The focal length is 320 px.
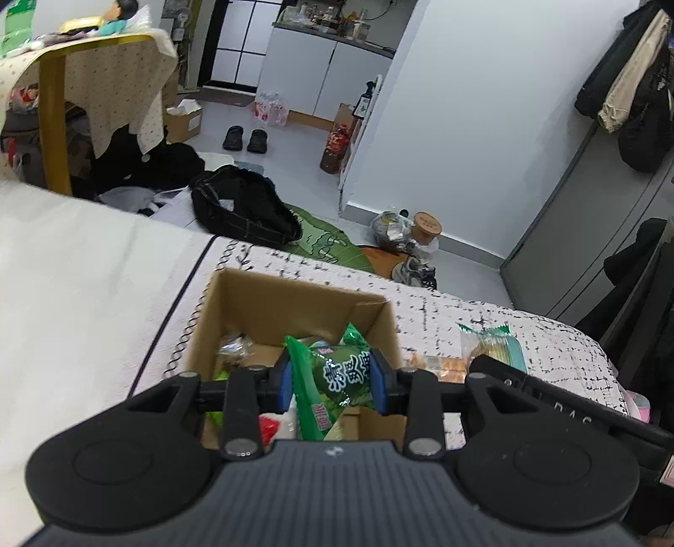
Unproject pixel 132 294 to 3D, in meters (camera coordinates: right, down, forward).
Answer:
(-0.227, 0.016, 0.302)

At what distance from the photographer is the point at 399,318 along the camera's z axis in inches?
15.79

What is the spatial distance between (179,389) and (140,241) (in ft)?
1.160

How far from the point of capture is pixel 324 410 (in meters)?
0.126

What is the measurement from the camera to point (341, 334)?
300mm

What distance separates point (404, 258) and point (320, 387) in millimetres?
1186

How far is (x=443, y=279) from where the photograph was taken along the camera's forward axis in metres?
1.320

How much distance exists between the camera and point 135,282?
31.4 centimetres

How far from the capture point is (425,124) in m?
1.112

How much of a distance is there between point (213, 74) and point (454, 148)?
2.439 meters

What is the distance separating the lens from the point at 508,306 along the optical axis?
133.7 centimetres

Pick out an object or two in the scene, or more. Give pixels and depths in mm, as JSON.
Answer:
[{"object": "green snack packet", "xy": [333, 379], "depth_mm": 133}, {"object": "white sheet", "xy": [84, 286], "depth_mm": 282}, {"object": "open cardboard box", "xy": [291, 301], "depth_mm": 271}, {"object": "black bag", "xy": [244, 215], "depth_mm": 915}]

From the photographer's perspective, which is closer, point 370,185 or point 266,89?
point 370,185

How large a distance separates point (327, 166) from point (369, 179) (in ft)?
1.377

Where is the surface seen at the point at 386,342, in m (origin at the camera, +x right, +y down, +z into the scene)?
(0.045, 0.053, 0.261)

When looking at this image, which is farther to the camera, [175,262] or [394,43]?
[394,43]

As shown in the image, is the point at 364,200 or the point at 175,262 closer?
the point at 175,262

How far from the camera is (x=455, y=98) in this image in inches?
39.86
